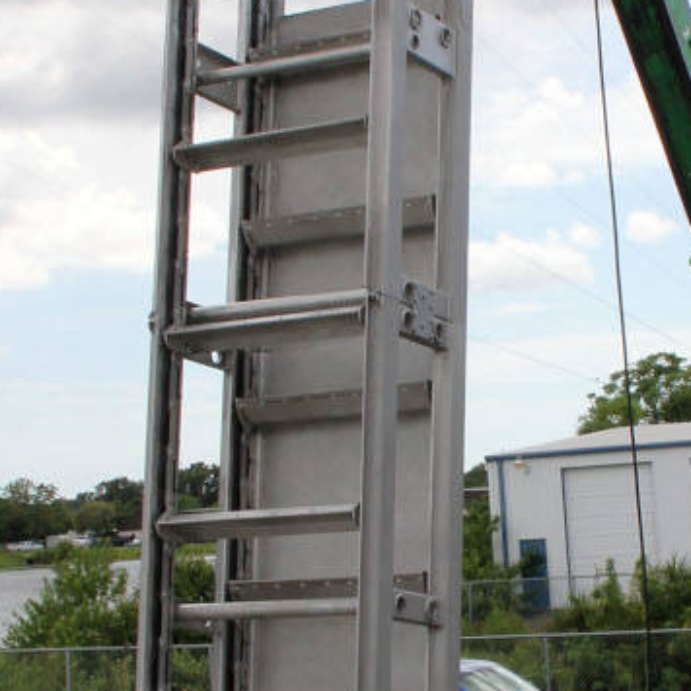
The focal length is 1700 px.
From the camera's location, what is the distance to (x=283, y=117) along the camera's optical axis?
5620 millimetres

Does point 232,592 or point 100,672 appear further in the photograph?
point 100,672

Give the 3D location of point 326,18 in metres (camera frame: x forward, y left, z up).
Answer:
(5.65, 0.06, 1.08)

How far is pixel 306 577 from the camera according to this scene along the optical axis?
532 centimetres

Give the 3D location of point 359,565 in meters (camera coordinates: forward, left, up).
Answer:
(4.78, -0.04, -0.62)

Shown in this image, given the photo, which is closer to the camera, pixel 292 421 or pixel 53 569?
pixel 292 421

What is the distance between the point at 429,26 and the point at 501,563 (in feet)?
153

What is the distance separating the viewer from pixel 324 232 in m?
5.48

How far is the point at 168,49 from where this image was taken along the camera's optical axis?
220 inches

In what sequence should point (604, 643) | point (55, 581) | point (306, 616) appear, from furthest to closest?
point (55, 581)
point (604, 643)
point (306, 616)

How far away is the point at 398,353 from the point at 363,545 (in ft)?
2.03

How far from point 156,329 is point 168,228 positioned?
1.07 feet

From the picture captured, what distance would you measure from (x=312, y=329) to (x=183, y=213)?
725 mm

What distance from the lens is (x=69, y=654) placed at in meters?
30.9

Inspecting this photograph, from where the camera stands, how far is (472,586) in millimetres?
38771

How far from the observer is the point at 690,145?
28.7 feet

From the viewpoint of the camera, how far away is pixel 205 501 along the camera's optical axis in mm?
5894

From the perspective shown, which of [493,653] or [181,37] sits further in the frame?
[493,653]

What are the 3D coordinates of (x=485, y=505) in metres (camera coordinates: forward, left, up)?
(56.15, -4.65, -5.30)

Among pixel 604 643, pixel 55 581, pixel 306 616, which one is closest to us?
pixel 306 616

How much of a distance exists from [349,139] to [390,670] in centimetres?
159

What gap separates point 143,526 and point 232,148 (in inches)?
47.8

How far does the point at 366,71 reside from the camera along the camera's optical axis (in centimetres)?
536
